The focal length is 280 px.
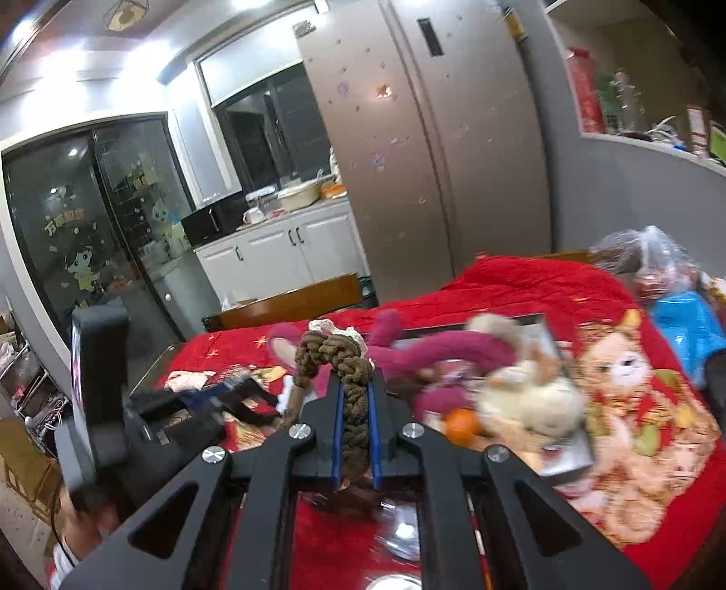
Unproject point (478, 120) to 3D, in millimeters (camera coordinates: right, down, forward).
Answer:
(488, -724, 852)

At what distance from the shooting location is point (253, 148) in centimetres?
187.6

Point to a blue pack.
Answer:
(685, 326)

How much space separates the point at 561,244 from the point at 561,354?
1.125m

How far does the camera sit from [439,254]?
3.949ft

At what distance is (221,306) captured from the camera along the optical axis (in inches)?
82.58

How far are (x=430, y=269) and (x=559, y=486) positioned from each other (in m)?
1.152

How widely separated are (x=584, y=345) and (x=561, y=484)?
0.186 meters

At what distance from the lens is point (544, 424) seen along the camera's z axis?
18.3 cm

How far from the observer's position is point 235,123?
5.804 feet

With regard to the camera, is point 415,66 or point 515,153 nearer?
point 415,66

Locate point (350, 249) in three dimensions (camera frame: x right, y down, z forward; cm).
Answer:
(-3.3, -33.4, 171.0)

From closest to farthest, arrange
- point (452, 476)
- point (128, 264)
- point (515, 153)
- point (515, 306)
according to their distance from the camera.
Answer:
1. point (452, 476)
2. point (515, 306)
3. point (515, 153)
4. point (128, 264)

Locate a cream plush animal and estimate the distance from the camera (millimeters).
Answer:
[536, 400], 196 millimeters

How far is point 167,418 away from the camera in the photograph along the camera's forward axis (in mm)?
174

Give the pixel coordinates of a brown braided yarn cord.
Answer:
(354, 409)

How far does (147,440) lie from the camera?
112mm

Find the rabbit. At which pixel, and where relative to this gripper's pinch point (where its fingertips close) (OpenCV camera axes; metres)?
[436, 354], offset (0.070, 0.008, 0.107)

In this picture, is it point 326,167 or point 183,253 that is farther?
point 183,253

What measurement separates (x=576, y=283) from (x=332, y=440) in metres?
0.478

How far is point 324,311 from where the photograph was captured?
0.649 m
